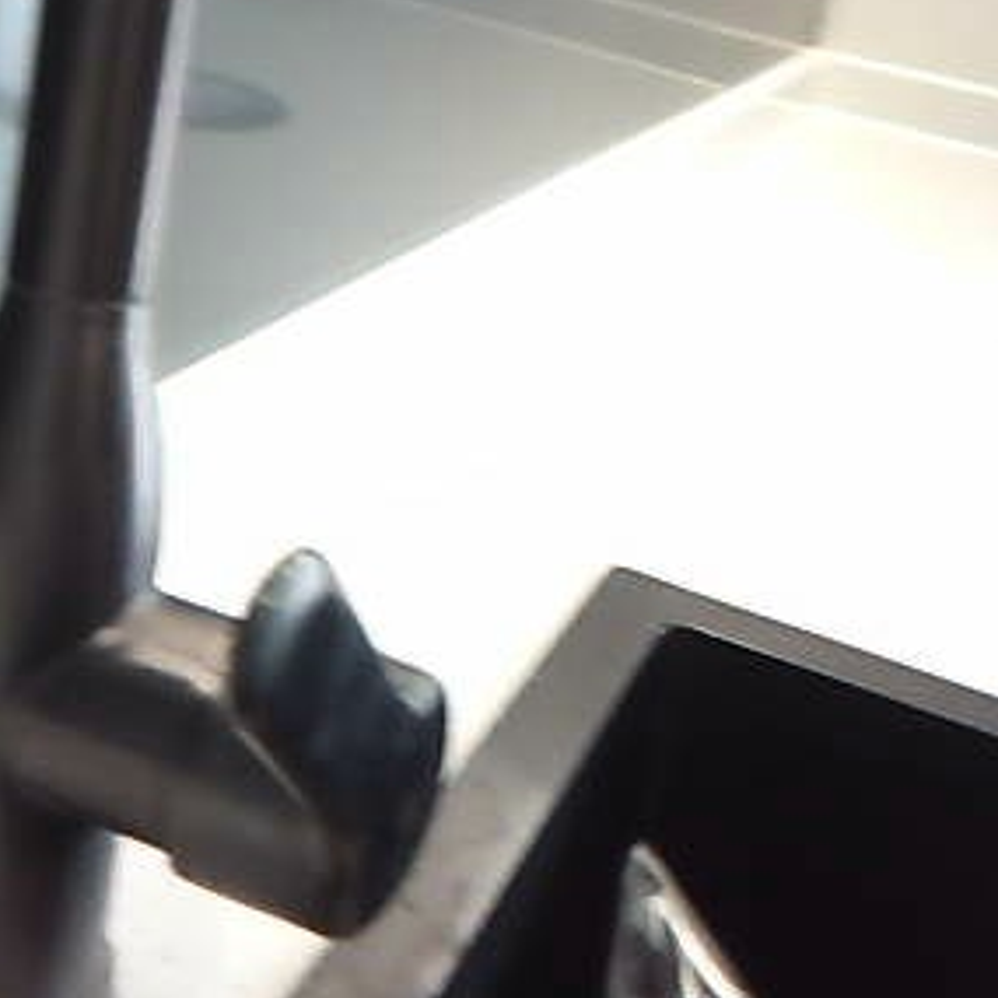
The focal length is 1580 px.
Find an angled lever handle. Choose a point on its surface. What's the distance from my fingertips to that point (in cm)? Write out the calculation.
Where the fingertips would meet: at (259, 924), depth: about 9.5 cm
Angled lever handle: at (327, 758), depth: about 20.7 cm
Forward = object depth - fingertip depth = 20.7 - 9.5 = 11.2 cm
Right of the fingertips: about -0.2 cm
Down from the fingertips: about 2.3 cm
Total distance = sqrt(forward^2 + right^2 + down^2) = sqrt(11.2^2 + (-0.2)^2 + 2.3^2) = 11.4 cm
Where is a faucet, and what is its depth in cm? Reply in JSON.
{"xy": [85, 705], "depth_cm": 25.6}
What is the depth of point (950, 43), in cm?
139.8
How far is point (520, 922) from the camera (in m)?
0.377
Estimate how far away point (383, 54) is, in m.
0.563
